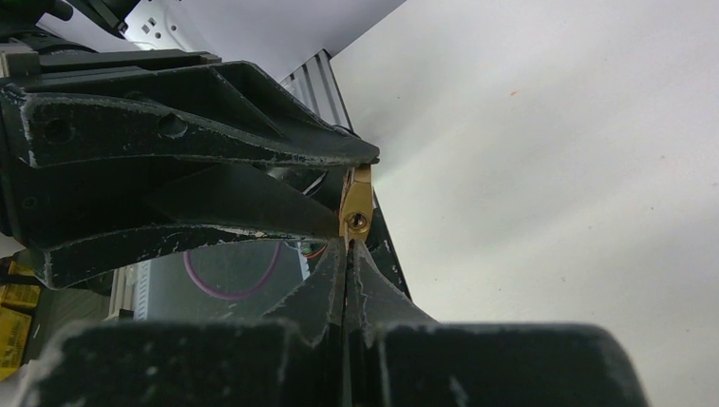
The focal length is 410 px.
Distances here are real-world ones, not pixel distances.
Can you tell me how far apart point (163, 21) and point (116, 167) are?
33.5 cm

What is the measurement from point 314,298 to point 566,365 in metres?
0.063

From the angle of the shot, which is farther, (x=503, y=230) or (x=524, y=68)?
(x=524, y=68)

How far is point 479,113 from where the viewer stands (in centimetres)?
49.2

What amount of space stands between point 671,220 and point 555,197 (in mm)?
93

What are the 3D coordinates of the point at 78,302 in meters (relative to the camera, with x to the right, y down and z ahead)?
(-1.710, 0.604, 2.449)

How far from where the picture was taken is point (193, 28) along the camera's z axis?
433 millimetres

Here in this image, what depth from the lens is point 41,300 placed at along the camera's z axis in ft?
9.147

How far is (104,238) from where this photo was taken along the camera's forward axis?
148 mm

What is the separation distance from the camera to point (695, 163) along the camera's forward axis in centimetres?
35.0

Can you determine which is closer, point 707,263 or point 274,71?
point 707,263

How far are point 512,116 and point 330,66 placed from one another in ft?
1.146

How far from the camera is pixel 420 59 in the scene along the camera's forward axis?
58.5 cm

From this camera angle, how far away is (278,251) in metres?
0.580

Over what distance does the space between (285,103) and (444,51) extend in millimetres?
440

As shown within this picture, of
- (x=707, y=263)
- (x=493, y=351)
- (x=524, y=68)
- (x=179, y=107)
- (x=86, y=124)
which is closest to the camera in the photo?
(x=493, y=351)

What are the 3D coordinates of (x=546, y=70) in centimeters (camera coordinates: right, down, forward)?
(21.1, -15.0, 46.4)

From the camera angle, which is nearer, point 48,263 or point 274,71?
point 48,263

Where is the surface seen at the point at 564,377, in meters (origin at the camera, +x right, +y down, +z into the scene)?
(0.016, 0.013, 0.032)

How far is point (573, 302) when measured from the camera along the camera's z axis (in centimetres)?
36.0

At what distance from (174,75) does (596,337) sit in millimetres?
163

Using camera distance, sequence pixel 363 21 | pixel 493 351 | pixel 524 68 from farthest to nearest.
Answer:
pixel 363 21 > pixel 524 68 > pixel 493 351

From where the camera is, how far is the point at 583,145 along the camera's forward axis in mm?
409
